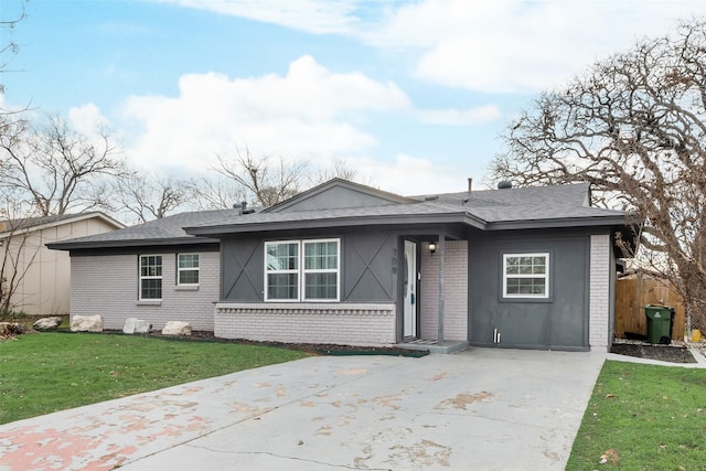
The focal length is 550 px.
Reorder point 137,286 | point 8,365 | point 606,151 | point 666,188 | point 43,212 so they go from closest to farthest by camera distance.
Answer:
1. point 666,188
2. point 8,365
3. point 137,286
4. point 606,151
5. point 43,212

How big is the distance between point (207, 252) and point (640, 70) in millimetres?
18913

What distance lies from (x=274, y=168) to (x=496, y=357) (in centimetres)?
2794

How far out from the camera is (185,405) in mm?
6316

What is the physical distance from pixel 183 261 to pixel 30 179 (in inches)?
817

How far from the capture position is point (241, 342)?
1220 centimetres

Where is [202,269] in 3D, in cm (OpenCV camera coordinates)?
(-406, 92, 1487)

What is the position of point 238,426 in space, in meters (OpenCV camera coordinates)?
(-1.14, 1.90, 5.50)

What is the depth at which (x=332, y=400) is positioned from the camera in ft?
21.7

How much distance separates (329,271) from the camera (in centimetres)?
1190

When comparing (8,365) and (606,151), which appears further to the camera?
(606,151)

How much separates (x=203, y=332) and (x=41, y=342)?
4.00 m

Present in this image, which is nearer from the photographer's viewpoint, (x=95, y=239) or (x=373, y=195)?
(x=373, y=195)

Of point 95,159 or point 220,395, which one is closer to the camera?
point 220,395

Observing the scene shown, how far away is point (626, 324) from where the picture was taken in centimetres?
1527

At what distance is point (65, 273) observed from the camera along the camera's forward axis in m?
20.0

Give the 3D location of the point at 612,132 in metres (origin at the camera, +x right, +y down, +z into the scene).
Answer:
(11.08, -4.37, 23.53)

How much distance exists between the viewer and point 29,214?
2339 centimetres

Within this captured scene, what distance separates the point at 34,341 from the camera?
11.5 metres

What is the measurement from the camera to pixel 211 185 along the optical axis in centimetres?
3725

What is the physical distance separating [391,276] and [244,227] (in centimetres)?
354

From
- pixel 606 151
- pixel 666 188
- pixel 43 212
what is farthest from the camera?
pixel 43 212

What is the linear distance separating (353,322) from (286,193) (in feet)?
81.6
